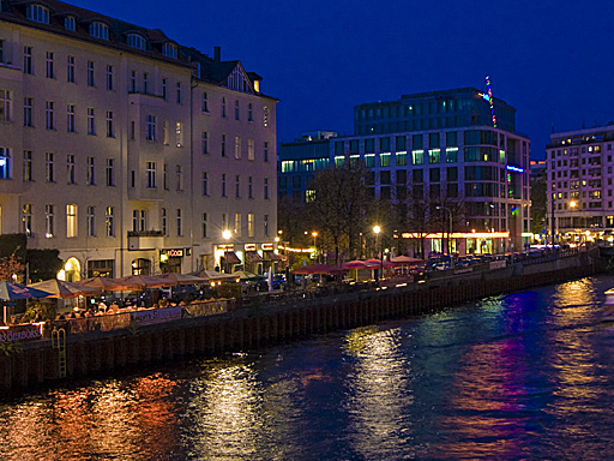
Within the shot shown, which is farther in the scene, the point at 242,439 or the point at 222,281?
the point at 222,281

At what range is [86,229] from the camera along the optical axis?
206 ft

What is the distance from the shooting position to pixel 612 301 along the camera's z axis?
75719 millimetres

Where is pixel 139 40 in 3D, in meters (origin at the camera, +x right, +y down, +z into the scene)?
(-12.85, -14.60, 69.84)

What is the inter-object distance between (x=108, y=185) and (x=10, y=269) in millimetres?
13726

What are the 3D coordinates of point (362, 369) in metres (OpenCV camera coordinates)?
(2.85, 7.06, 47.15)

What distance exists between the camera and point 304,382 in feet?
142

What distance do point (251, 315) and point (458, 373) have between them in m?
14.5

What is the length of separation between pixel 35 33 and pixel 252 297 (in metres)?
22.1

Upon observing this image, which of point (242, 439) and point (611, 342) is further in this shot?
point (611, 342)

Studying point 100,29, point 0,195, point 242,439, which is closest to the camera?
point 242,439

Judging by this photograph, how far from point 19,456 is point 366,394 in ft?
52.1

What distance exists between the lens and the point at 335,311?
211 feet

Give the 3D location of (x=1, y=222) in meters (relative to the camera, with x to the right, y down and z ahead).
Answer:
(-18.66, -0.49, 56.08)

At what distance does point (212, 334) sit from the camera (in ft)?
170

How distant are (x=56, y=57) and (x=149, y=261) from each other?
650 inches

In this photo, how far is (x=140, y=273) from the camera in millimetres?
67393

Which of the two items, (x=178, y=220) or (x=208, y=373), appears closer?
(x=208, y=373)

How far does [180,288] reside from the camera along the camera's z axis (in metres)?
62.5

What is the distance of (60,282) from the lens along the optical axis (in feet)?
159

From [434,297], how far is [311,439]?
48.6m

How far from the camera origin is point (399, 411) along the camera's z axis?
37428 mm

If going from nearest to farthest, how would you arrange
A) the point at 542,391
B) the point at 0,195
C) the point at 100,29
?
the point at 542,391, the point at 0,195, the point at 100,29
